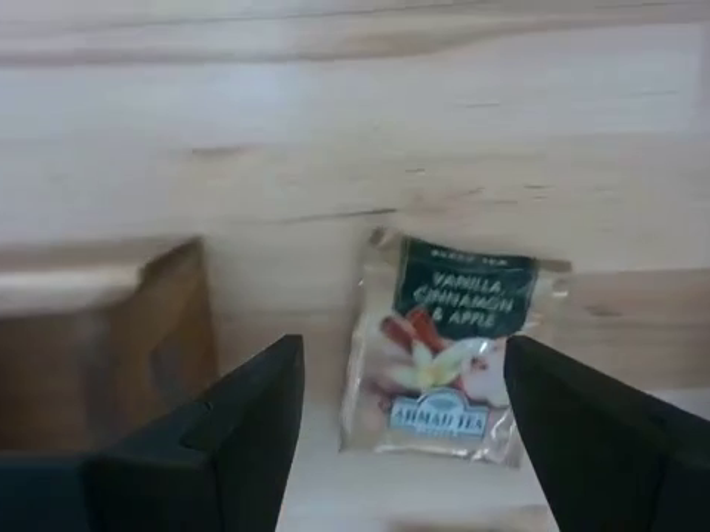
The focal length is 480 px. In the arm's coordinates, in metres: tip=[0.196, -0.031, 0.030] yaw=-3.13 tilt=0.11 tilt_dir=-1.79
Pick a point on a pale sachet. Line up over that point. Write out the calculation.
Pale sachet: at (454, 348)
Where the gripper would land: (390, 289)
Offset right in the picture ≈ 0.022 m
Offset up in the picture ≈ -0.019 m
Picture right, in the arm's axes = (cos(yaw), sin(yaw)) = (cos(-3.13), sin(-3.13)) = (-1.000, -0.012)
Picture up, in the arm's axes = (-sin(yaw), cos(yaw)) = (0.012, -1.000)
Move = offset right · picture right + offset up · picture up = 0.022 · (-1.000, -0.012) + (-0.019) · (0.012, -1.000) = (-0.022, 0.019) m
New position = tip + move = (0.196, -0.031) + (-0.022, 0.019) = (0.174, -0.012) m
Distance to move = √((-0.022)² + 0.019²) = 0.029 m
Lined up before the move (within 0.02 m)? 0.029 ≥ 0.02, so no
